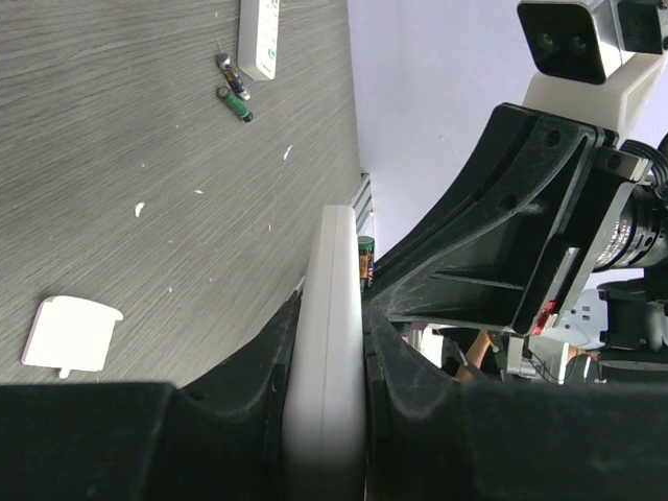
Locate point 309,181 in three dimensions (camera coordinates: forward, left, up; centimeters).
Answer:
(55.1, 3.0, 8.5)

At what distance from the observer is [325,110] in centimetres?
59.2

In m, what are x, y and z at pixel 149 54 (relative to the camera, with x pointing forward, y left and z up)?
(0.280, 0.115, 0.122)

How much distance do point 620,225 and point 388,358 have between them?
7.27 inches

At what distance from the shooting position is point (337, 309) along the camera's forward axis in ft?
0.369

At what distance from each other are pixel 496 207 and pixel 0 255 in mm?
220

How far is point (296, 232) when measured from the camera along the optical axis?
527 mm

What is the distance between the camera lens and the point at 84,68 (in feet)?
0.770

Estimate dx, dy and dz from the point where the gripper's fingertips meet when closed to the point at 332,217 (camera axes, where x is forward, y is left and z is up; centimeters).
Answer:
(2.4, -0.2, 3.1)

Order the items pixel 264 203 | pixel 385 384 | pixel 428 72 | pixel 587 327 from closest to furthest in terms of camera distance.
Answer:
pixel 385 384, pixel 264 203, pixel 587 327, pixel 428 72

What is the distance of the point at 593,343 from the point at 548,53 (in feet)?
1.299

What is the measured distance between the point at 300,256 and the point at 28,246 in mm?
345

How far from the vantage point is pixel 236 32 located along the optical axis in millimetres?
375

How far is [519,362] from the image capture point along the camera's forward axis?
105.8 centimetres

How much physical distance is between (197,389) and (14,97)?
19.7 centimetres

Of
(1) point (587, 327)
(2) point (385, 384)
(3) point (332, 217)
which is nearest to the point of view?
(2) point (385, 384)

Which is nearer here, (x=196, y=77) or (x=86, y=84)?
(x=86, y=84)

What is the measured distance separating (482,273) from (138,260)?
205mm

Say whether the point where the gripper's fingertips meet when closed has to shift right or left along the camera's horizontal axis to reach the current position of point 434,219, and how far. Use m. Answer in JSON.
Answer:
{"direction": "right", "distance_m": 0.050}

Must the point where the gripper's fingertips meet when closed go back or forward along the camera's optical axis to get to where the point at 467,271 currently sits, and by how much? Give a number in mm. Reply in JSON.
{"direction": "forward", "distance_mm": 62}

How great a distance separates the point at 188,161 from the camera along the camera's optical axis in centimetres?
32.4

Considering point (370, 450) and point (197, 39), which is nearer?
point (370, 450)

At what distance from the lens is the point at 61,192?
226 mm

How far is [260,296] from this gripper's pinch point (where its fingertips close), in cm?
30.6

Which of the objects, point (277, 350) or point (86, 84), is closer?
point (277, 350)

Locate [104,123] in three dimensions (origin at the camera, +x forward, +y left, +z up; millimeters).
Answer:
(250, 128, 71)

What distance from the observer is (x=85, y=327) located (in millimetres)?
239
